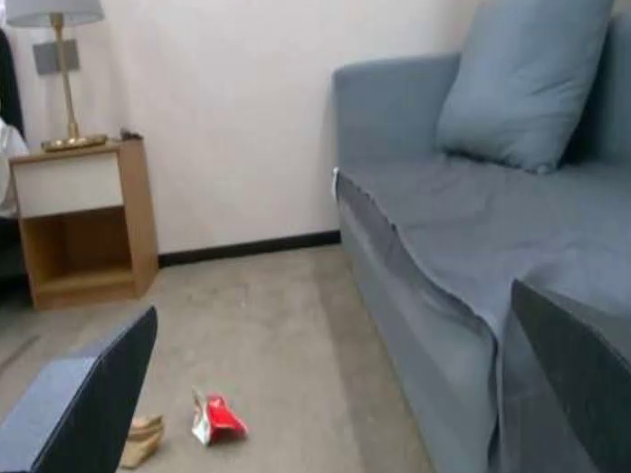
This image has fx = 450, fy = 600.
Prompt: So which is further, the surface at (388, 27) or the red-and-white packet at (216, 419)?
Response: As for the surface at (388, 27) and the red-and-white packet at (216, 419), the farther away is the surface at (388, 27).

